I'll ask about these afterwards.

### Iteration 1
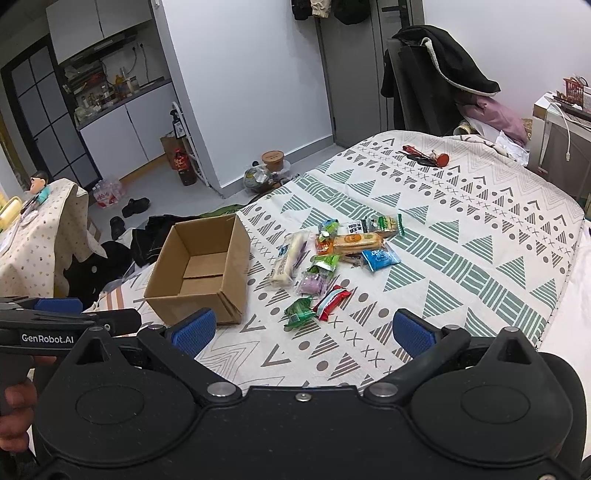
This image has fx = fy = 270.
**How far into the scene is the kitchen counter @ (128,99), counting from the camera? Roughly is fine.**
185 centimeters.


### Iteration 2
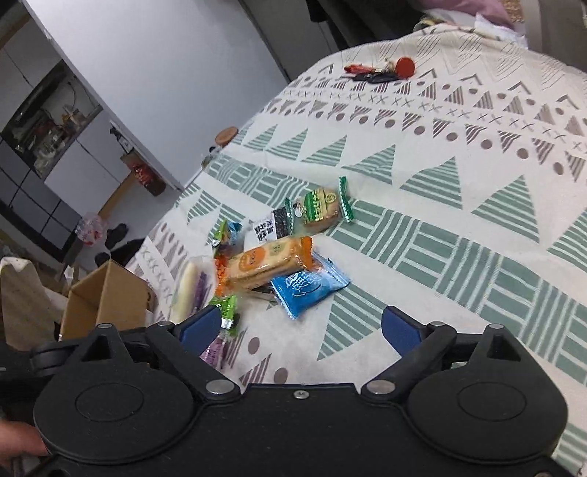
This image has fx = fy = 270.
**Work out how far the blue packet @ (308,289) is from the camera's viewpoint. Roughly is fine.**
23 centimeters.


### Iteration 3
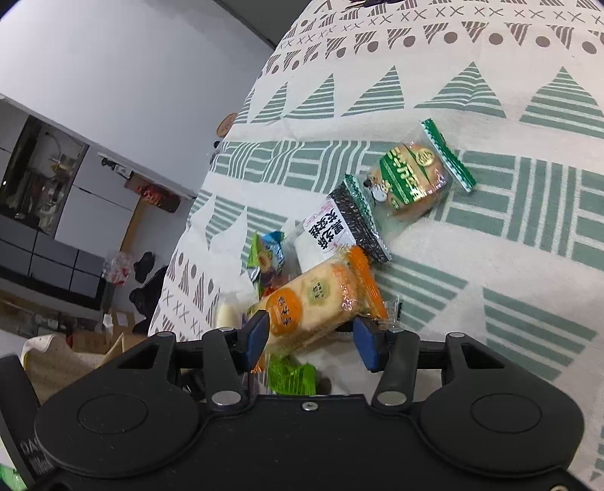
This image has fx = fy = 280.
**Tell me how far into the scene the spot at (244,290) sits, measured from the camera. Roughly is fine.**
26 centimeters.

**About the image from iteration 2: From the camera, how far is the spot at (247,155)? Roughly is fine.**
46 centimeters.

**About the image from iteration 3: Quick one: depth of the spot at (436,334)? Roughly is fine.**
14 centimeters.


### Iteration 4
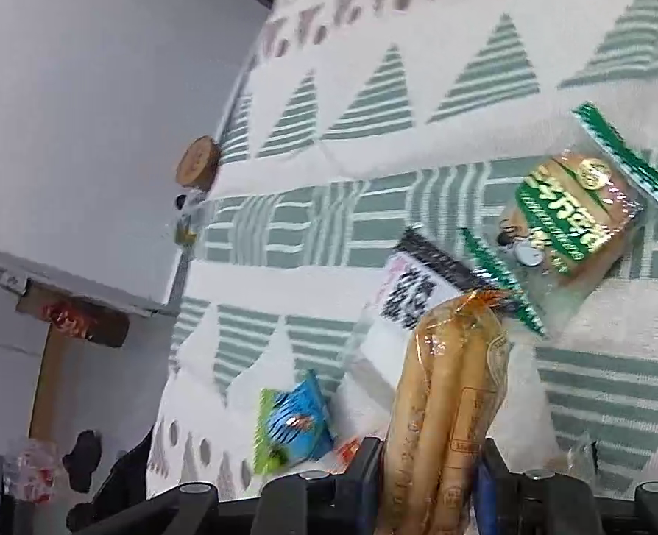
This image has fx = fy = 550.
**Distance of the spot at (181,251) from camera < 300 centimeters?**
Yes.

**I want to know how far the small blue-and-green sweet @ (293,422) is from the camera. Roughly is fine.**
26 centimeters.

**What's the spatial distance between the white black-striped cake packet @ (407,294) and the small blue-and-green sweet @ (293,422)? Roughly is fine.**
9 centimeters.


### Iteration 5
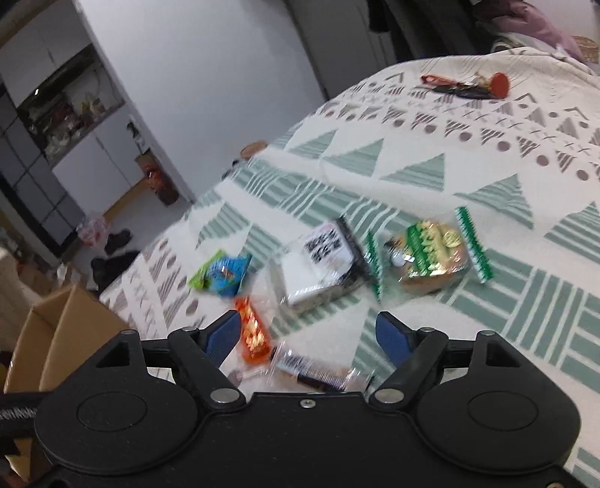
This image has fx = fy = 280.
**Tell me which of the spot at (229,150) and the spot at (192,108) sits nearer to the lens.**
The spot at (192,108).

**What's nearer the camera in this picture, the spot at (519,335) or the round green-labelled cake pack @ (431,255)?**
The spot at (519,335).

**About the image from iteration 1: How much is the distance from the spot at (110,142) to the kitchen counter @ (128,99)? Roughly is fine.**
42 centimeters.

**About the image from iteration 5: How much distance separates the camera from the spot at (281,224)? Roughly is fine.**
28 centimeters.

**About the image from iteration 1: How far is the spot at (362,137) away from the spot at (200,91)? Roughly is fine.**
105 centimeters.

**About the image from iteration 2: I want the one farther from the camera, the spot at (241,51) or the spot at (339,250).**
The spot at (241,51).

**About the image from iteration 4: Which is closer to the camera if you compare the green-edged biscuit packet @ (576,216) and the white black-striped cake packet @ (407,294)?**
The green-edged biscuit packet.

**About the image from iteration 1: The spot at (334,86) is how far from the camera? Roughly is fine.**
162 centimeters.

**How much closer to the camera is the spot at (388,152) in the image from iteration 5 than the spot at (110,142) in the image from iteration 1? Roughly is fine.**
164 centimeters.

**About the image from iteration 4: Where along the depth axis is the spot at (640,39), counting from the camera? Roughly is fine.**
20 centimeters.

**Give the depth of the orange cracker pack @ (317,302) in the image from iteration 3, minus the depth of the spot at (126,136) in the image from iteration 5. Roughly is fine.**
-168 centimeters.

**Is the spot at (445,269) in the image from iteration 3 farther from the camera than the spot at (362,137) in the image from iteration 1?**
No.

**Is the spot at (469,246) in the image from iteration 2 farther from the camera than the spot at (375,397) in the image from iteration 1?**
Yes.

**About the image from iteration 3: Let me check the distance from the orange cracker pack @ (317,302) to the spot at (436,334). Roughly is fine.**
7 centimeters.

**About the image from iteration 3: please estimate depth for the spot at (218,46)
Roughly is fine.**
108 centimeters.

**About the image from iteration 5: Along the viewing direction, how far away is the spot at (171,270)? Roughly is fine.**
29 centimeters.

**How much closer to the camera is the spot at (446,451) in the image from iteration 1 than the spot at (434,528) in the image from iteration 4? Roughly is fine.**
8 centimeters.

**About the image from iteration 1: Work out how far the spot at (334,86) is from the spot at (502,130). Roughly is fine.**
121 centimeters.

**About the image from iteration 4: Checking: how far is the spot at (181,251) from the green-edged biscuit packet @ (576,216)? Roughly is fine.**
128 centimeters.

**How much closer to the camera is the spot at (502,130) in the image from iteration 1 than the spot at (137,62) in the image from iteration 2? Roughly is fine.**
20 centimeters.

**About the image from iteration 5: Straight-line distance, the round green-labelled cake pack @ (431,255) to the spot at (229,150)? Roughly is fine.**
129 centimeters.

